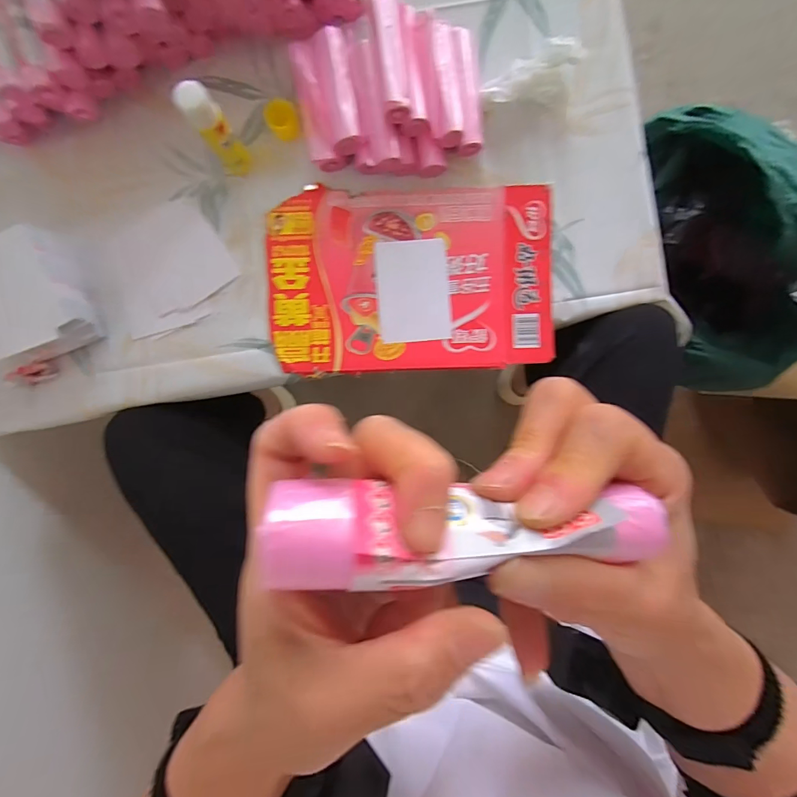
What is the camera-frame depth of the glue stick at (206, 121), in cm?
39.6
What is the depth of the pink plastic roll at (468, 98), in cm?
43.1
